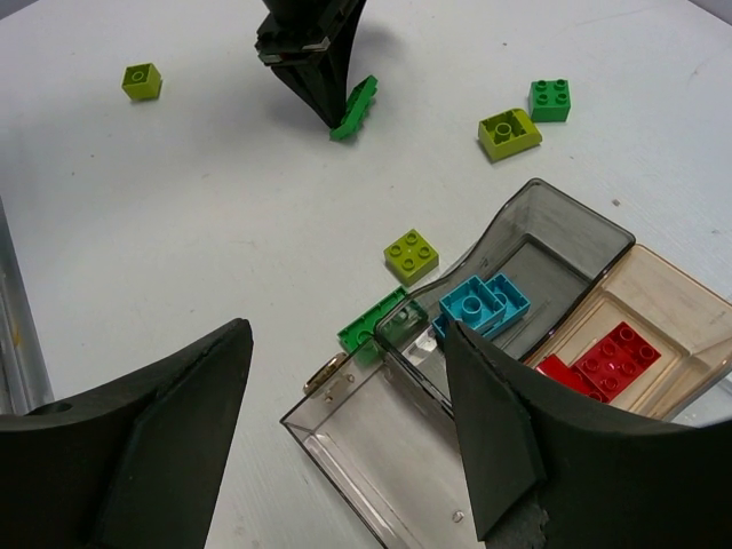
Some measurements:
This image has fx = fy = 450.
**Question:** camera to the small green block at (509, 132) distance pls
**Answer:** 38.3 cm

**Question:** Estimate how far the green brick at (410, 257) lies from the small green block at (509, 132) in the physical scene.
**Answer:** 14.6 cm

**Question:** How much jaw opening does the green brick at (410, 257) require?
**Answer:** 3.5 cm

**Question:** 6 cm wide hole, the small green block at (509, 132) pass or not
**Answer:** Yep

